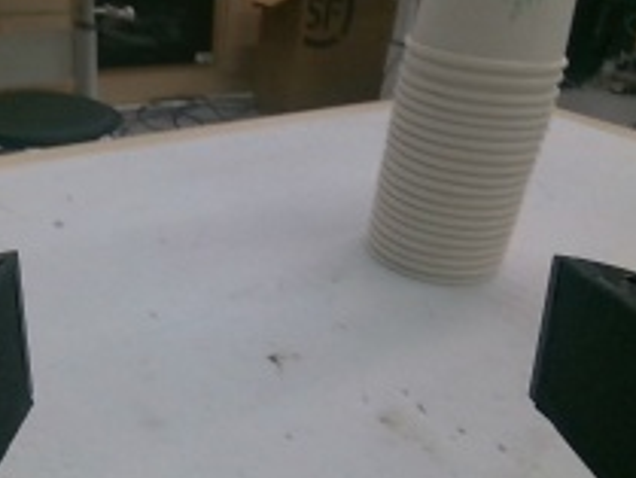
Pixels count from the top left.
Kindly provide the distance between the spot at pixel (631, 287) and the spot at pixel (165, 10).
(A) 1.51m
(B) 0.81m
(C) 2.82m
(D) 0.43m

C

Kindly provide the distance between the spot at pixel (619, 114) and the spot at pixel (257, 144).
(A) 2.06m
(B) 3.33m
(C) 5.39m
(D) 1.27m

B

Kindly provide the distance between the spot at pixel (412, 7) and the spot at pixel (591, 7).
(A) 0.97m
(B) 2.82m
(C) 1.39m
(D) 1.98m

D

How far does the camera sit from the spot at pixel (591, 7)?
(A) 1.53m
(B) 2.43m
(C) 0.96m
(D) 3.85m

D

What's the camera's distance to the spot at pixel (165, 10)?
(A) 4.40m
(B) 7.23m
(C) 2.67m
(D) 11.90m

C

